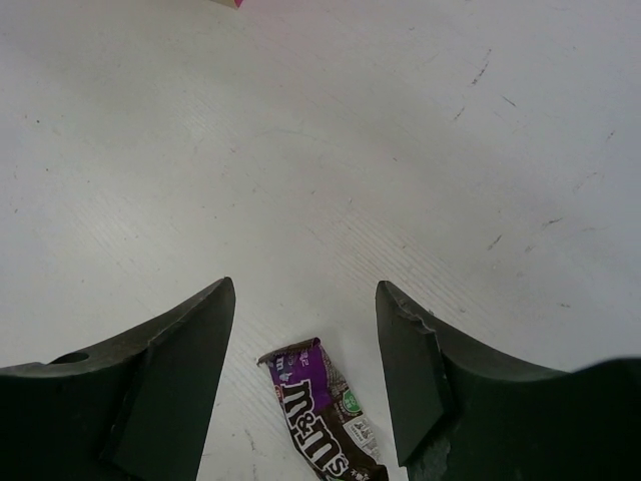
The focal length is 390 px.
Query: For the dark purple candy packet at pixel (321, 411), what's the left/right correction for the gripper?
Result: 0.6 cm to the right.
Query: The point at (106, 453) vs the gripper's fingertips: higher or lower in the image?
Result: Lower.
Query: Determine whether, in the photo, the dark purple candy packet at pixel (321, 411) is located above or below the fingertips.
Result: Below.
